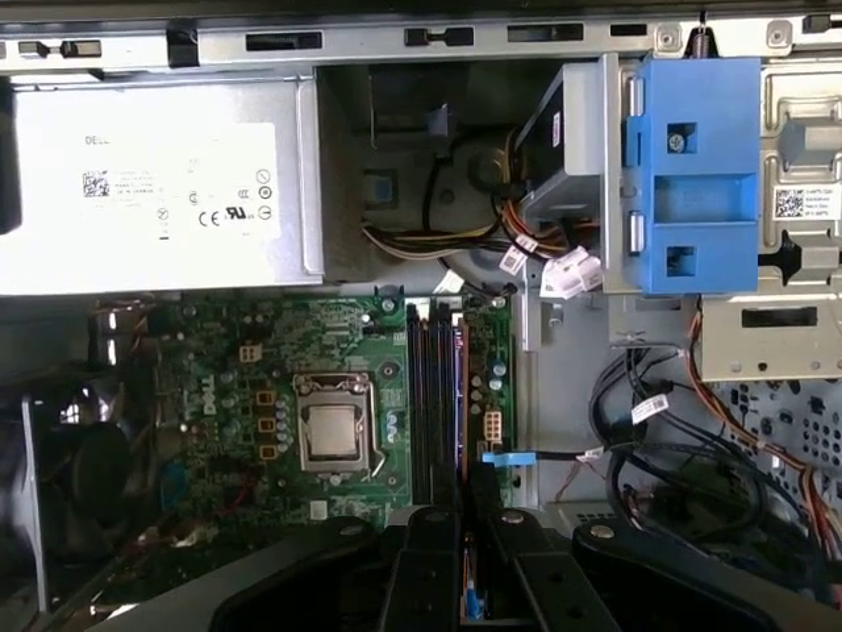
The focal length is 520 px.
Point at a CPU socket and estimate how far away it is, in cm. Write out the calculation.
Position in the image: (337, 428)
Endpoints: (334, 375), (344, 472)
Apparent span = sqrt((344 - 334)^2 + (472 - 375)^2) = 98 px
Physical span ≈ 6.5 cm
Depth = focal length * physical span / apparent span = 520 * 6.5 / 98 = 34.5 cm
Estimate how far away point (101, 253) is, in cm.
19.8
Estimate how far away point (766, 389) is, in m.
0.313
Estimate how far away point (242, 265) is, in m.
0.198
